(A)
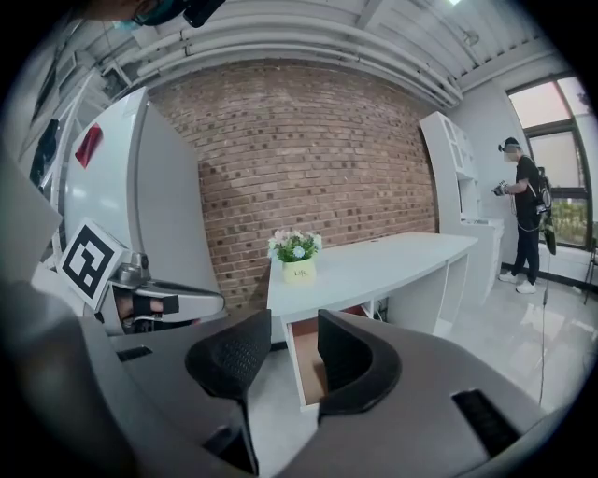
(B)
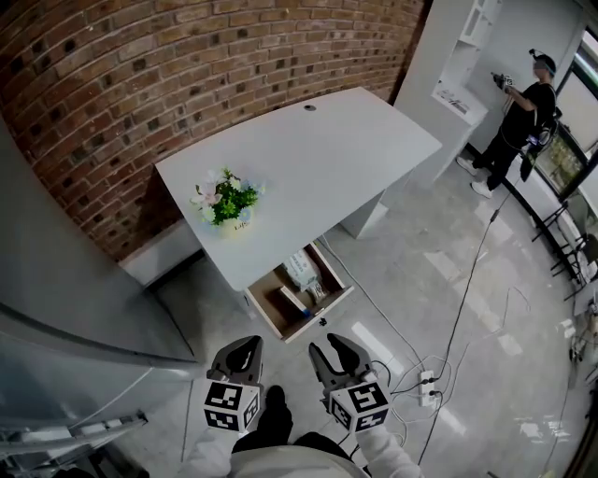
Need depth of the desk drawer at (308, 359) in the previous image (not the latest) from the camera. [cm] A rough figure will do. 41 centimetres.
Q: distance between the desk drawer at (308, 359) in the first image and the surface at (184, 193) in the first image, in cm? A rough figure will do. 88 centimetres.
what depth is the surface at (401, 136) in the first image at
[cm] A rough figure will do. 101 centimetres.
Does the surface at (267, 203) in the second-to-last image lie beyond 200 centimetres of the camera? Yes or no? No.
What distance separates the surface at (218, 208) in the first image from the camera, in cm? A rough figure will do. 83 centimetres.
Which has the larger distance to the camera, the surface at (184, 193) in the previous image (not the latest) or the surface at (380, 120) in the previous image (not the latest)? The surface at (380, 120) in the previous image (not the latest).
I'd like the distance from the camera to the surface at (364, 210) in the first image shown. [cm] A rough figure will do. 101 centimetres.
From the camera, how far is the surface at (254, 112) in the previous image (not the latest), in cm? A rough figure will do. 78 centimetres.
